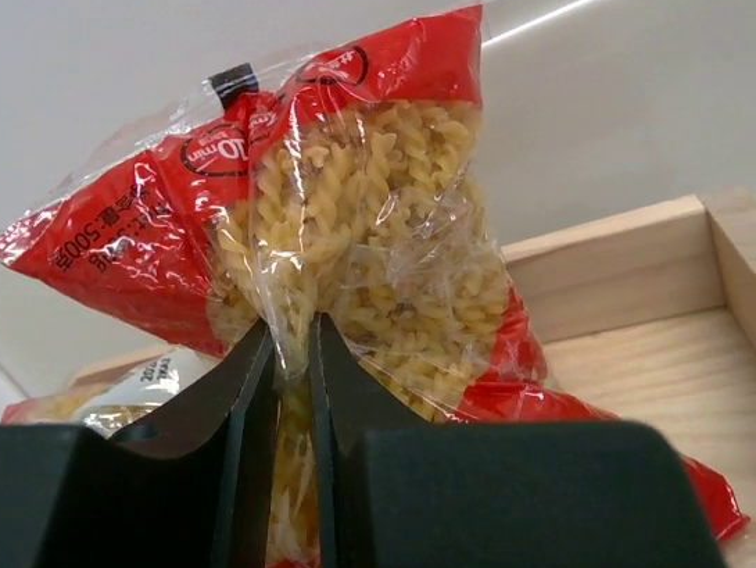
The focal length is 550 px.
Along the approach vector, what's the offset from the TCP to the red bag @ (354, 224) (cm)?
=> 1.4 cm
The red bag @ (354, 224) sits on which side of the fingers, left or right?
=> Right
